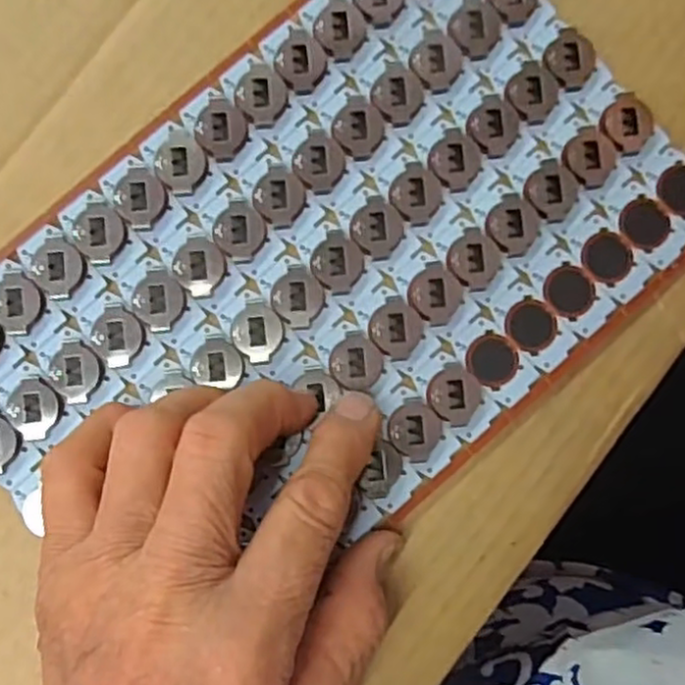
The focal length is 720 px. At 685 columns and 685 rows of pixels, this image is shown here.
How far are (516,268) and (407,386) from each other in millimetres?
56

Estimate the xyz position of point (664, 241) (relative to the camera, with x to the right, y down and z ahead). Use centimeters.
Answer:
(11.1, -3.4, 26.3)

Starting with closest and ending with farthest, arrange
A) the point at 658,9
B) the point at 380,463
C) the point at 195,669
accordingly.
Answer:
the point at 195,669
the point at 380,463
the point at 658,9

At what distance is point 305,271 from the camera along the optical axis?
248 mm

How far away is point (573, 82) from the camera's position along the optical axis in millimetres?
266

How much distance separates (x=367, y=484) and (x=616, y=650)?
12.3 cm

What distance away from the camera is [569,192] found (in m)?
0.26

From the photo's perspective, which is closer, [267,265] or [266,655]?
[266,655]

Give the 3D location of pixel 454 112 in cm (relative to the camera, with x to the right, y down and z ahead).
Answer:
(3.8, -7.9, 26.3)

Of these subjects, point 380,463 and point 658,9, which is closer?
point 380,463

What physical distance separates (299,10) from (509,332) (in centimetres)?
13.3

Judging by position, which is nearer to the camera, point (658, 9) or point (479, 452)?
point (479, 452)

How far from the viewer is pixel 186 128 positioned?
0.25 metres

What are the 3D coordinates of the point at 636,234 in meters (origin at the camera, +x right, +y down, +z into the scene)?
(0.101, -0.037, 0.263)

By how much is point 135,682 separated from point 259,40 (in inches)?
8.24

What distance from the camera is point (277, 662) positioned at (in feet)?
0.57

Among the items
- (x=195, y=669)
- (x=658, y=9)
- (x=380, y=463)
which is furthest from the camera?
(x=658, y=9)

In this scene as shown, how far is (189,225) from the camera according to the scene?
0.25m

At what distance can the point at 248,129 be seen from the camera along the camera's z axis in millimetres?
252

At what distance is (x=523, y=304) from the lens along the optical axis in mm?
255

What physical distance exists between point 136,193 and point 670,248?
0.605 ft

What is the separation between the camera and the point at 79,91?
10.10 inches

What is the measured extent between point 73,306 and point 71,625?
4.18 inches
